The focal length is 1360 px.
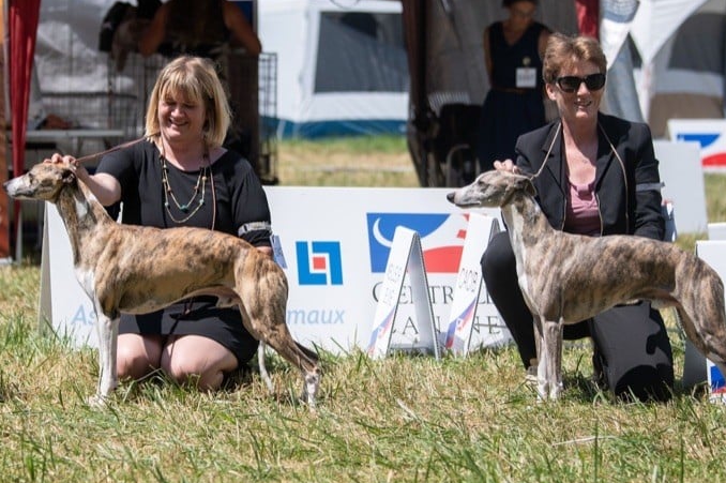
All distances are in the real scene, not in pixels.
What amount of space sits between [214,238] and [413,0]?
7825mm

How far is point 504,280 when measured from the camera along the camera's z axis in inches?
197

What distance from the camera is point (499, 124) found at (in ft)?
30.8

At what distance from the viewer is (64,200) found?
451 centimetres

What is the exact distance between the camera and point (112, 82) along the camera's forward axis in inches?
491

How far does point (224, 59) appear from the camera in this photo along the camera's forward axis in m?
10.2

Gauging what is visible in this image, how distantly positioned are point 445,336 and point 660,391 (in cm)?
139

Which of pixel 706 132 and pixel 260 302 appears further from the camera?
pixel 706 132

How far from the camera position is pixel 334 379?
5.16 meters

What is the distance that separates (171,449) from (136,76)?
339 inches

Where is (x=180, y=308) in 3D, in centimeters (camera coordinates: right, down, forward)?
(-69, 25, 515)

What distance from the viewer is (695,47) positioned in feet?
69.5

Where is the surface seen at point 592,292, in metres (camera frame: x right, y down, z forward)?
(0.76, 0.17, 4.47)

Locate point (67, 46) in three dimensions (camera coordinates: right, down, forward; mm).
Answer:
(-3116, -2060, 14412)

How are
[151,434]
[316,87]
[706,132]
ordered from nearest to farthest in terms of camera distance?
[151,434] < [706,132] < [316,87]

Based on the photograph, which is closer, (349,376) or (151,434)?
(151,434)

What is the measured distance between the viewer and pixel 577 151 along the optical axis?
4.95 metres

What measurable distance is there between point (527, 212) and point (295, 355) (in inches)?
35.6

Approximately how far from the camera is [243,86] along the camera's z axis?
34.5 ft

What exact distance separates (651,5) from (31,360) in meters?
14.9

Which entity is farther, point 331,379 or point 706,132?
point 706,132

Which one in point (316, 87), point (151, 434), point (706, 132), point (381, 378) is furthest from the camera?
point (316, 87)

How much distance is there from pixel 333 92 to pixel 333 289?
51.2ft
